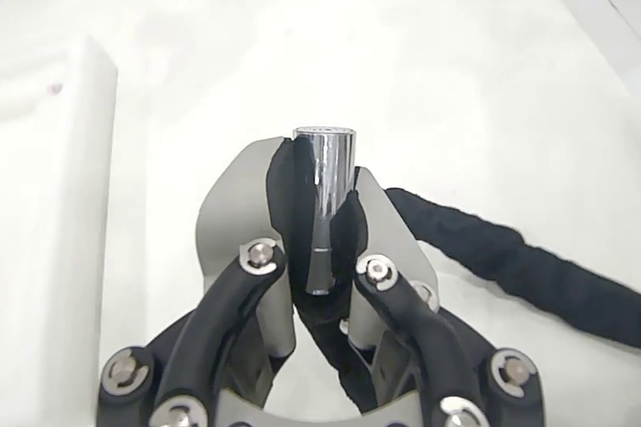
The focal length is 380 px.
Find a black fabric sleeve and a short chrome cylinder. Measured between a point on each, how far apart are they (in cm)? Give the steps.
Black fabric sleeve: at (628, 321), depth ~ 19.5 cm
Short chrome cylinder: at (332, 181), depth ~ 11.5 cm
Offset in the image plane ~ 18.0 cm
Depth offset = 19.5 - 11.5 = 8.0 cm
Distance = sqrt(offset in the image plane**2 + depth offset**2) = sqrt(18.0**2 + 8.0**2) = 19.7 cm
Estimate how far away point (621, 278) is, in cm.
21.3
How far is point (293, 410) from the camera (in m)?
0.204
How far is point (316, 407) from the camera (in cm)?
20.3
